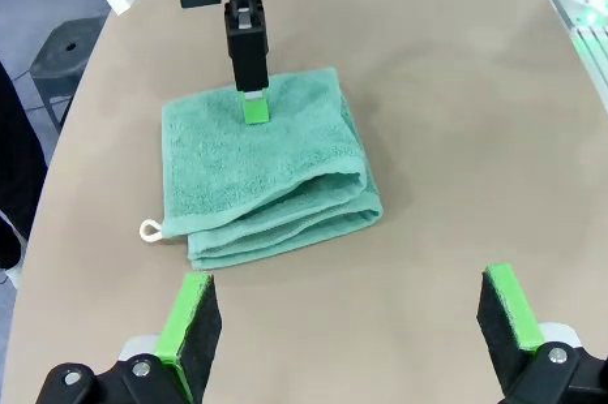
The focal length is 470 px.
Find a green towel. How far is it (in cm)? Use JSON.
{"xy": [281, 185], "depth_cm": 37.1}
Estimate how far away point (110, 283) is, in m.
0.36
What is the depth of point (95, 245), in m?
0.39
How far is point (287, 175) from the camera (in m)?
0.39
